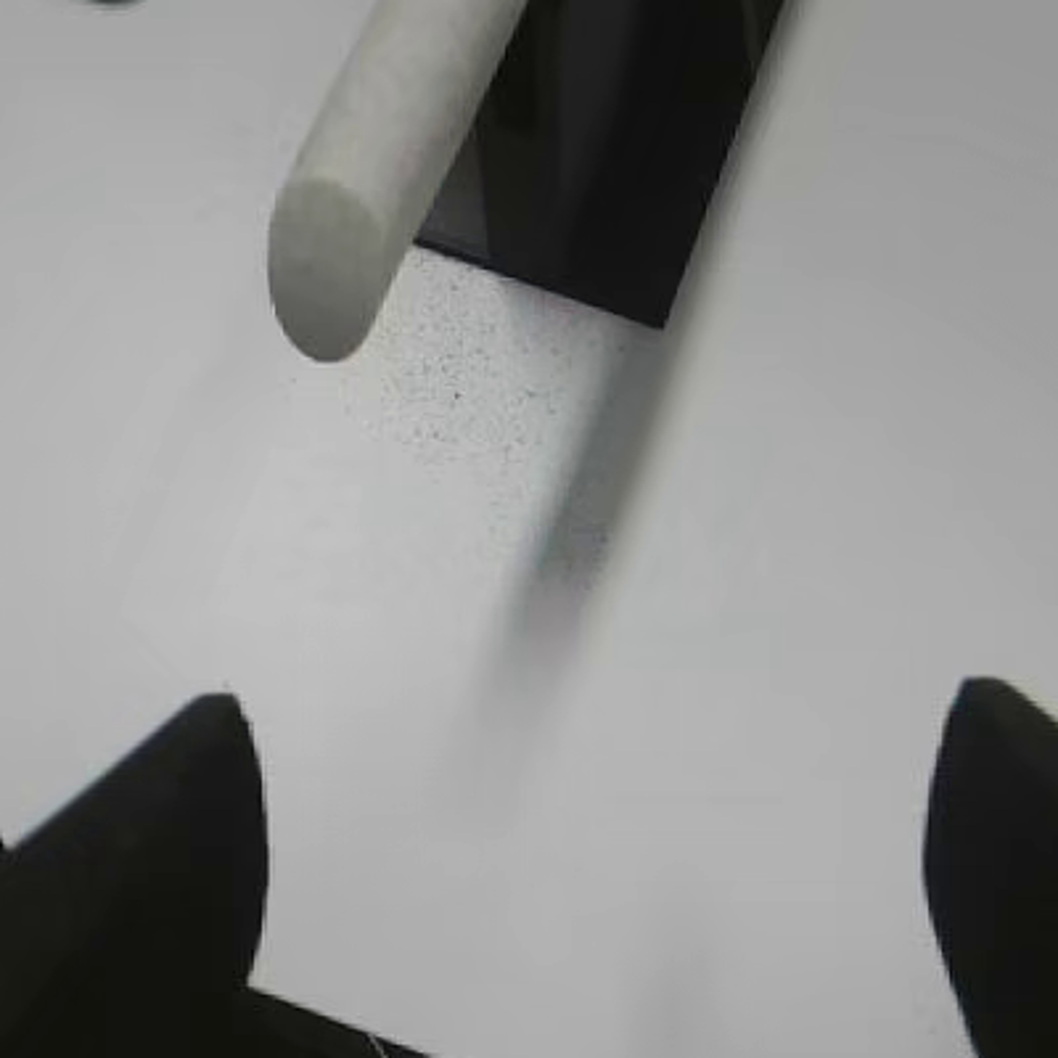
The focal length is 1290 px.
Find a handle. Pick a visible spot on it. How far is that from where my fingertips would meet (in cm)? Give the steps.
Where the fingertips would meet: pixel (606, 792), depth ≈ 12.1 cm
Handle: pixel (406, 99), depth ≈ 19.0 cm
Ahead = object depth − fingertip depth = 19.0 − 12.1 = 6.9 cm
Right of the fingertips ≈ -3.0 cm
Down from the fingertips ≈ -8.7 cm
Total distance = √(ahead² + right² + down²) = √(6.9² + (-3.0)² + (-8.7)²) = 11.5 cm
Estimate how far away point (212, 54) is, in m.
0.357
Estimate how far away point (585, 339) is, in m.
0.341
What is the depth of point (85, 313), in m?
0.337
